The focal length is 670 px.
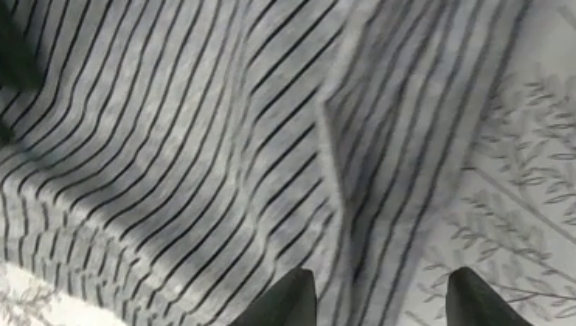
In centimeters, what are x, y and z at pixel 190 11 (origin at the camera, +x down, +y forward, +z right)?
(-4.5, 20.8, -2.8)

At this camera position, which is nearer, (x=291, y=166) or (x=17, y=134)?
(x=291, y=166)

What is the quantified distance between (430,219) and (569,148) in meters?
0.044

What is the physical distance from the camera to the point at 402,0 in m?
0.167

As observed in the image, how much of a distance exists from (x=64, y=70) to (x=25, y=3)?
2.5cm

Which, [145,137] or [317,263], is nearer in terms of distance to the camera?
[317,263]

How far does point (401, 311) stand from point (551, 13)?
0.095 meters

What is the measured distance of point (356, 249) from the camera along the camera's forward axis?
0.196 m

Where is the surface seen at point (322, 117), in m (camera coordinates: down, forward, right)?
(-0.011, 0.168, 0.009)

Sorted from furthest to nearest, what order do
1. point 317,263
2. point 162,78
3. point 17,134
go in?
point 17,134 > point 162,78 > point 317,263

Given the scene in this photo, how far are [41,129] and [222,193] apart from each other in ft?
0.226

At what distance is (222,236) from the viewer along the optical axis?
213 mm

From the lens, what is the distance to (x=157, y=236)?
218 mm

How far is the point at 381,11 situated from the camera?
0.537 feet

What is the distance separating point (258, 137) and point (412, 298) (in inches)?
2.57

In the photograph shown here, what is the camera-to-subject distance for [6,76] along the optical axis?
226mm

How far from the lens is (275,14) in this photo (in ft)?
0.628

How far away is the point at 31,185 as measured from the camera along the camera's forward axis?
8.84 inches

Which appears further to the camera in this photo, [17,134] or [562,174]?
[17,134]

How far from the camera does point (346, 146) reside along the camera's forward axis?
184mm

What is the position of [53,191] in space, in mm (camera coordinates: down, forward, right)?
(9, 224, -73)

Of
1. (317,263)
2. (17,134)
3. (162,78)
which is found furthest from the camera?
(17,134)
